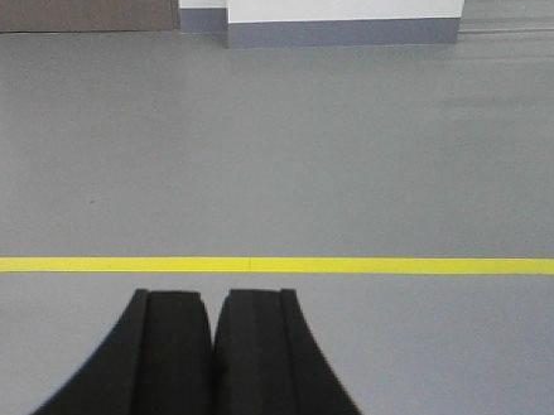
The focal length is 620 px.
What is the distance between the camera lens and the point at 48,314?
1.35 m

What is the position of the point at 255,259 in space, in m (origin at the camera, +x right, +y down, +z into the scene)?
(-0.052, 0.124, 1.507)

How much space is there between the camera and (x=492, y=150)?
1.93 m

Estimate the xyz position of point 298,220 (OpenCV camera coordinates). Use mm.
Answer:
(55, 32, 1639)

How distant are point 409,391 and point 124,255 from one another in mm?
727

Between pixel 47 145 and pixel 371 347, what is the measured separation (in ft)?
4.12

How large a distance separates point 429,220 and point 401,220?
0.07 metres

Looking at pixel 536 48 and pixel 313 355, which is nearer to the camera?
pixel 313 355

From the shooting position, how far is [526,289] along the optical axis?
1.43 metres

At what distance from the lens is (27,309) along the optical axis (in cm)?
136.5

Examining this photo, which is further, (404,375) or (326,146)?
(326,146)

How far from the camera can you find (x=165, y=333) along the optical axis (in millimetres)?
111

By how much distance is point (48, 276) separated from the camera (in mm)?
1454

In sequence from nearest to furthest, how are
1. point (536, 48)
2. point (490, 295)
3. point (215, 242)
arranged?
1. point (490, 295)
2. point (215, 242)
3. point (536, 48)

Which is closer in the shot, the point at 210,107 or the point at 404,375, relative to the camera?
the point at 404,375

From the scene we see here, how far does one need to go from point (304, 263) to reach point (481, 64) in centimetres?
138.1

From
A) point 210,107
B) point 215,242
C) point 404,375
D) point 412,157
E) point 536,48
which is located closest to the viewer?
point 404,375

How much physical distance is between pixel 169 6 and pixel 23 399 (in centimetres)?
208.6

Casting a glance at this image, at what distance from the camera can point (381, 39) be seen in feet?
8.76

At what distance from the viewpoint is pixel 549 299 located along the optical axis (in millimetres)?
1409

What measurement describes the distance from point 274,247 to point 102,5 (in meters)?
1.82

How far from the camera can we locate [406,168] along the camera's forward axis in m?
1.85

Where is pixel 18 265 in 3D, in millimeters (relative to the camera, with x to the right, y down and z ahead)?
(-630, 143, 1482)
